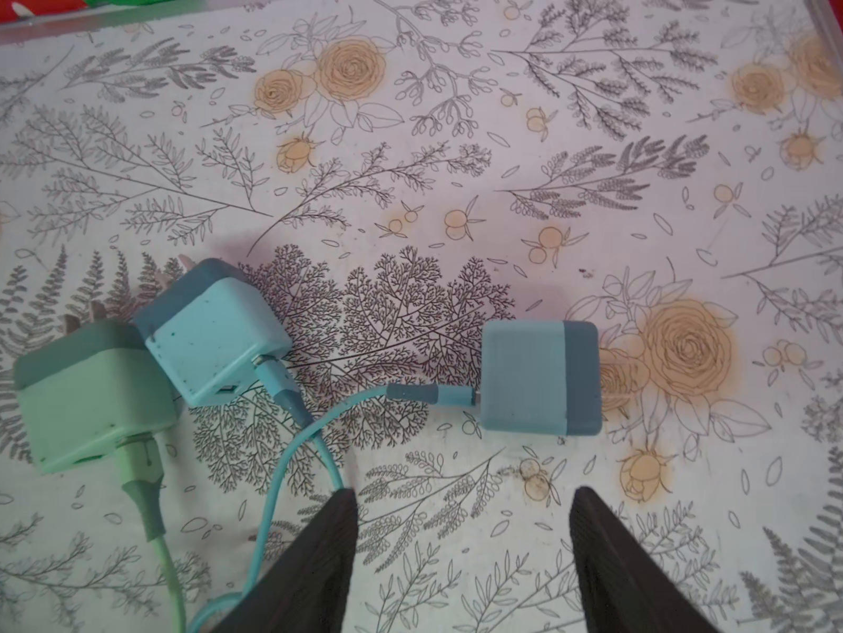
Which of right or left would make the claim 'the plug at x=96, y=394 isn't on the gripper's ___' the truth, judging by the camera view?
Right
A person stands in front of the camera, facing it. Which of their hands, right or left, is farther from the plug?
Left
